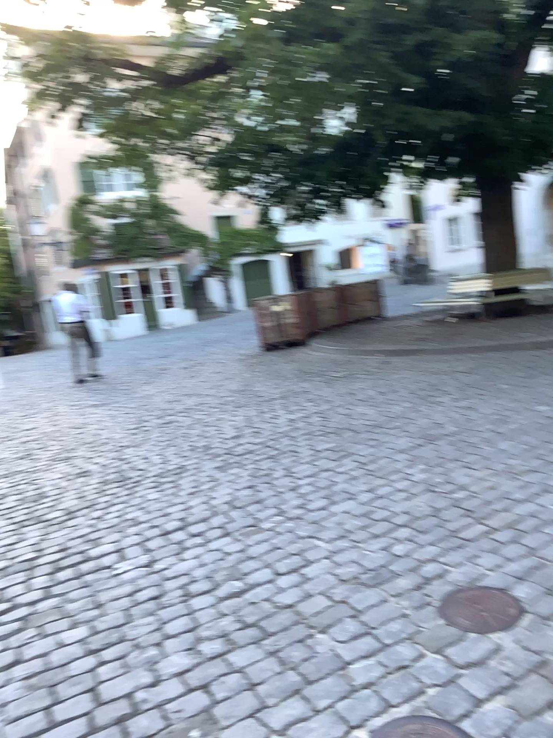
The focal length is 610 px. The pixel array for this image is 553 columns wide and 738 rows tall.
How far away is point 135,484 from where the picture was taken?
170 inches

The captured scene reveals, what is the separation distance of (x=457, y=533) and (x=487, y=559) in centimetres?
27

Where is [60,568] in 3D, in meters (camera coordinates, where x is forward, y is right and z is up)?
(3.12, -1.10, -1.06)

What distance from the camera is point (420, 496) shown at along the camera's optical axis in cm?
340

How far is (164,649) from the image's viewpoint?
90.7 inches

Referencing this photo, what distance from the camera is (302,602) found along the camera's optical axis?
2471 millimetres

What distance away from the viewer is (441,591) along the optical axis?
2.41 m

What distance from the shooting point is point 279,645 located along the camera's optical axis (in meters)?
2.20

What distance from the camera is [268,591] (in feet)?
8.55

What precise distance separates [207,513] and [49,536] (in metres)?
0.93

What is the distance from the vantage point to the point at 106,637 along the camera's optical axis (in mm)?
2436

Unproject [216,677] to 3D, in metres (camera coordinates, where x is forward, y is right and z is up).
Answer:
(2.08, -0.20, -1.08)

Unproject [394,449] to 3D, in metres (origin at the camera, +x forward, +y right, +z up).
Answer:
(4.28, 0.84, -0.62)

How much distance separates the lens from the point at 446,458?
13.0ft

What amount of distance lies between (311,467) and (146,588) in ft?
5.32

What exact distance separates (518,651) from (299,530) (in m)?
1.35
